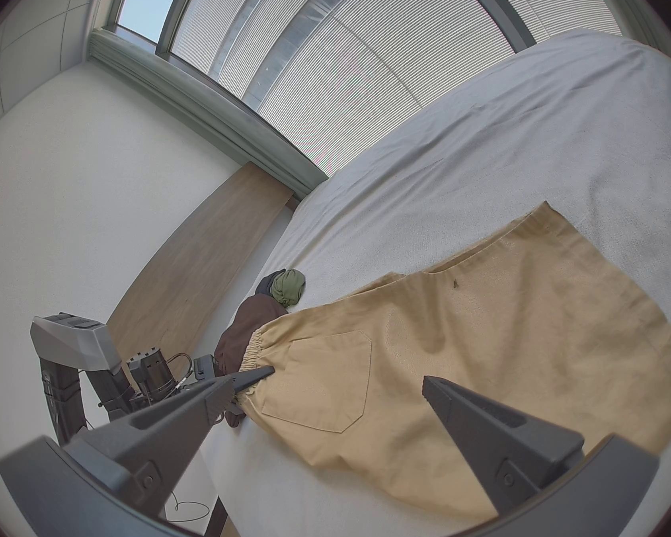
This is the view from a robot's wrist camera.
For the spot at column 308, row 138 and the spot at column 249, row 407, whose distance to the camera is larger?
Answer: the spot at column 308, row 138
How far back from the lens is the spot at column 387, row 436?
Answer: approximately 13.7 centimetres
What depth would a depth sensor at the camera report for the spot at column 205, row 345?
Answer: approximately 80.6 centimetres
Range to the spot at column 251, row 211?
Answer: approximately 117.2 centimetres
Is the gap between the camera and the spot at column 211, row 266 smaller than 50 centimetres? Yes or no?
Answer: no
